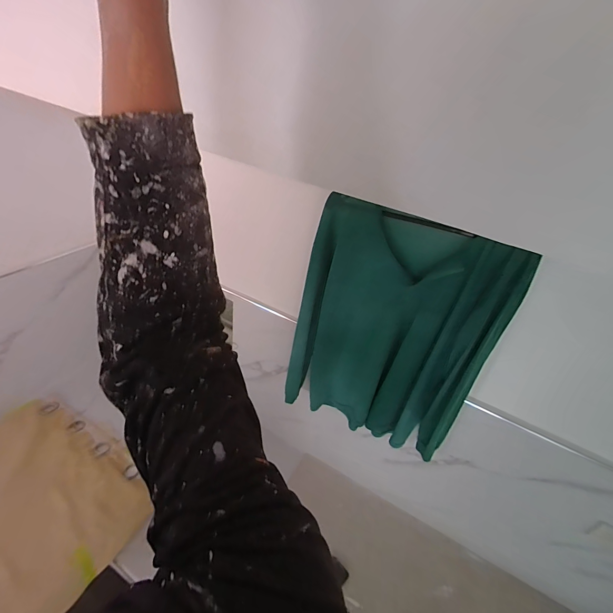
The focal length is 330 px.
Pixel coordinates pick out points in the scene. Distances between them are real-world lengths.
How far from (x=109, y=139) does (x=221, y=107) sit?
0.176m

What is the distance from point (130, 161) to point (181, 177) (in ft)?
0.107

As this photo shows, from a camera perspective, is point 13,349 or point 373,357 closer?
point 373,357

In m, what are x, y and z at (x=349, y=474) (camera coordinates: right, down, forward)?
(0.155, 0.602, 1.196)

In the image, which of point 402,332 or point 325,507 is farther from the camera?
point 325,507

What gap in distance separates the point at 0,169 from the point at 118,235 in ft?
3.550

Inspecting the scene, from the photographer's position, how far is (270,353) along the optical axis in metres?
1.194

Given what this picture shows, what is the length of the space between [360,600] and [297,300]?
108.5 centimetres

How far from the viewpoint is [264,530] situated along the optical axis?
0.635 feet

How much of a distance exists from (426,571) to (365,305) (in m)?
0.962

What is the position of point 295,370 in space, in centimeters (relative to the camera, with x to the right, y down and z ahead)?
(-3.4, 19.3, 100.7)

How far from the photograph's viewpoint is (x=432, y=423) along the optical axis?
0.931m

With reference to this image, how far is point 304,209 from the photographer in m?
0.772

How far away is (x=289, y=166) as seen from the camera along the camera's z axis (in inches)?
14.17

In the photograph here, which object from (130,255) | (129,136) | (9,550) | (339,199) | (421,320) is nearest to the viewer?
(129,136)

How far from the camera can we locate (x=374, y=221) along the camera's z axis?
72.3cm

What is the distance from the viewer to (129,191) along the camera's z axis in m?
0.225

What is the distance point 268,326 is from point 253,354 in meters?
0.125

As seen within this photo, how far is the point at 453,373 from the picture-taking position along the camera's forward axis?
80.8cm

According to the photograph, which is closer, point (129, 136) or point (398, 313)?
point (129, 136)

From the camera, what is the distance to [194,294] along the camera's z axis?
26.1 centimetres

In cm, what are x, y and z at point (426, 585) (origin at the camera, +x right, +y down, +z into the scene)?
(40.1, 93.0, 111.5)

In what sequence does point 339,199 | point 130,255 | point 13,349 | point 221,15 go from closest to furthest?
point 130,255 → point 221,15 → point 339,199 → point 13,349
